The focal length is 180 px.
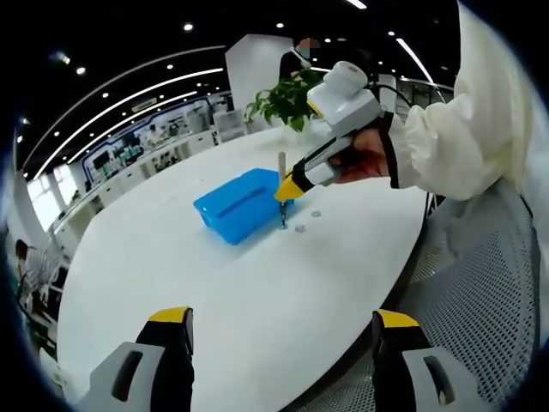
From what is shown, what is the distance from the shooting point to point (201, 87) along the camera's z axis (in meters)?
3.838

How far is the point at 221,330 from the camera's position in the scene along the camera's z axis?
17.1 centimetres

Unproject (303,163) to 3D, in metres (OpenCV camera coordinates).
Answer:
(0.024, -0.081, 0.234)

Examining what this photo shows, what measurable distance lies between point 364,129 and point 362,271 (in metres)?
0.172

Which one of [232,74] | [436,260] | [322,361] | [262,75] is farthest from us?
[232,74]

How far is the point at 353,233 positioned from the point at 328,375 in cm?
20.4

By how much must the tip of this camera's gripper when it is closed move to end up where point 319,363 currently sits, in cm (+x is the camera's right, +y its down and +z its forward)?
(2.9, 7.4, 1.8)

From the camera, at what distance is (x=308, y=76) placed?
21.82 inches

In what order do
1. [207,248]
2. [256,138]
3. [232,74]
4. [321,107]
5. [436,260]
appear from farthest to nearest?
[232,74]
[256,138]
[207,248]
[436,260]
[321,107]

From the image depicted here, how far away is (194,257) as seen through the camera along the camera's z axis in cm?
27.2

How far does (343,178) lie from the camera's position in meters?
0.235

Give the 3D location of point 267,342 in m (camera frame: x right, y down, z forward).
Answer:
(-0.019, 0.122, 0.158)

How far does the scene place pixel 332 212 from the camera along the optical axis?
12.43 inches

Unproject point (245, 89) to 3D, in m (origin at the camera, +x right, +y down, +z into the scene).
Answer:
(-0.740, -2.483, 2.626)

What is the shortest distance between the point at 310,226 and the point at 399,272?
15.7 centimetres

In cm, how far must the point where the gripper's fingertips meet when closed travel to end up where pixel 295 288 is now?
9.4

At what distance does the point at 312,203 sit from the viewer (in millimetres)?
345

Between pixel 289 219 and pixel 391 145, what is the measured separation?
205 millimetres

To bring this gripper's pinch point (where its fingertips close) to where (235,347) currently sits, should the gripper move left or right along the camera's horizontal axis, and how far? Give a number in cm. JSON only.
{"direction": "left", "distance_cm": 5.7}

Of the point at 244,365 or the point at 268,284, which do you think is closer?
the point at 244,365

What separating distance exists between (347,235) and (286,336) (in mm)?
171

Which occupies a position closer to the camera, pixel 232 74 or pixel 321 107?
pixel 321 107

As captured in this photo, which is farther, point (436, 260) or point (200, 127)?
point (200, 127)

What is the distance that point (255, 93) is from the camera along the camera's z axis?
2.533 m

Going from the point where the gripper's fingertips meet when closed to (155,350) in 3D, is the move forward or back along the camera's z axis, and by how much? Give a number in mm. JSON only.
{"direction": "back", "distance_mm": 69}

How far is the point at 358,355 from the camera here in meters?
0.132

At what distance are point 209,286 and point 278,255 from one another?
0.350 feet
